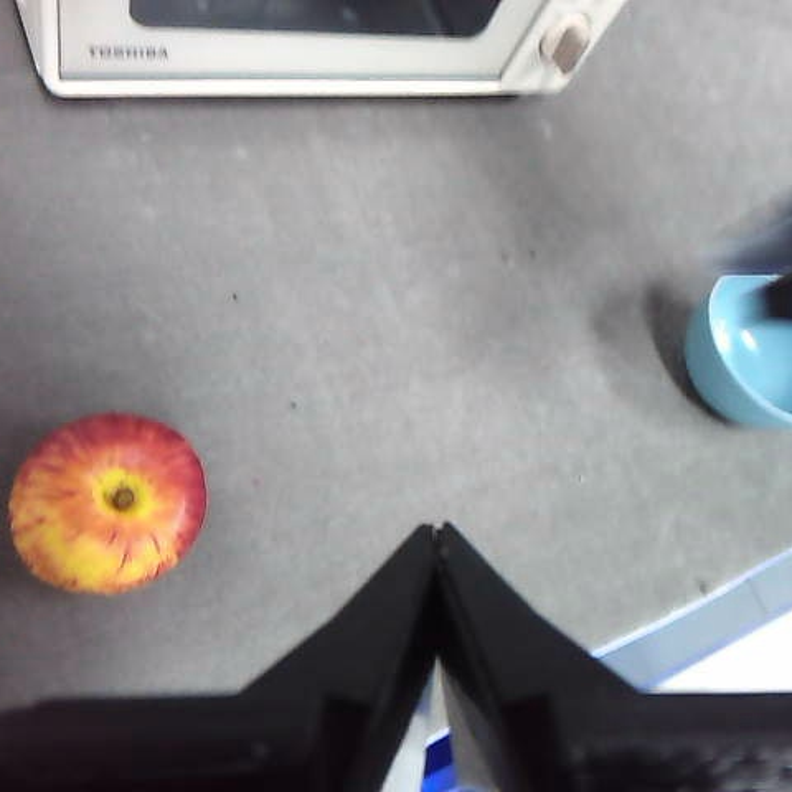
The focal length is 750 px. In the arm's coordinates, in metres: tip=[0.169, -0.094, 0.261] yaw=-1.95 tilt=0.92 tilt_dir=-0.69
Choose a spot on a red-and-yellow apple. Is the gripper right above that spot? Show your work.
Red-and-yellow apple: pixel (106, 504)
Spot straight below the gripper: (224, 723)
Error right in the image ≈ -0.063 m
Error up in the image ≈ 0.069 m
Image right, in the arm's axes = (cos(yaw), sin(yaw)) = (cos(-1.95), sin(-1.95)) = (-0.370, -0.929)
Image up, in the arm's axes = (-sin(yaw), cos(yaw)) = (0.929, -0.370)
Move = error right × image right + error up × image up = -0.063 × (-0.370, -0.929) + 0.069 × (0.929, -0.370) = (0.087, 0.033) m
New position = tip + move = (0.169, -0.094) + (0.087, 0.033) = (0.256, -0.061) m
Length of the move = √(0.087² + 0.033²) = 0.093 m
Lined up (within 0.02 m)? 0.093 ≥ 0.02, so no
